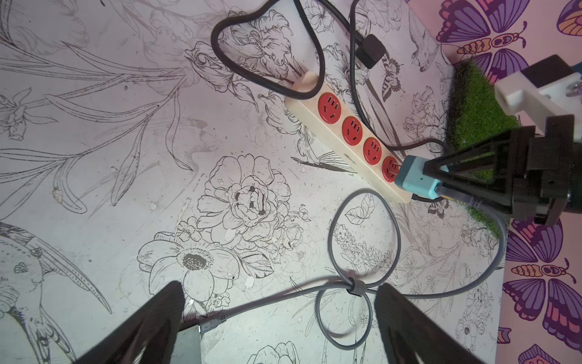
| the power strip seen at (322, 112) L/R of the jaws | Right |
| gripper advance to level with the power strip seen at (322, 112) | 19.7 centimeters |
| Vertical direction from the gripper axis to the power strip seen at (322, 112) in wrist view | Up |
